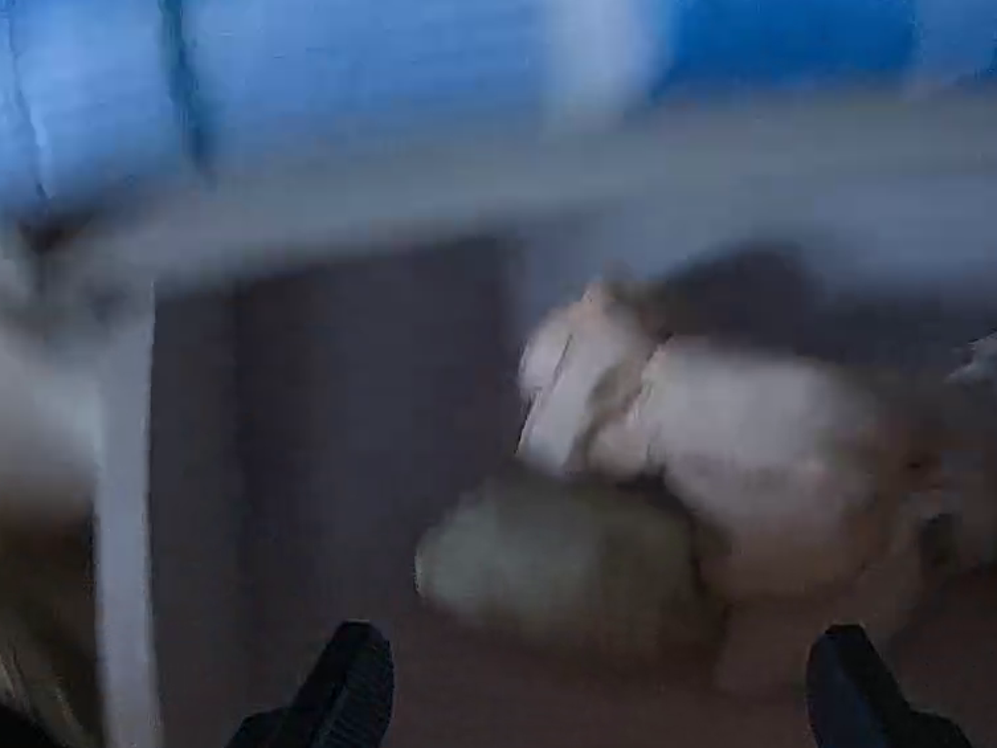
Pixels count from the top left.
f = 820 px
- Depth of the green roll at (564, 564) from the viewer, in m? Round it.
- Close to 0.25 m.
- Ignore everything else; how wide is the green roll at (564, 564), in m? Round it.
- About 0.06 m, judging by the image.
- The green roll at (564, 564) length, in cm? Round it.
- Looks like 10 cm.
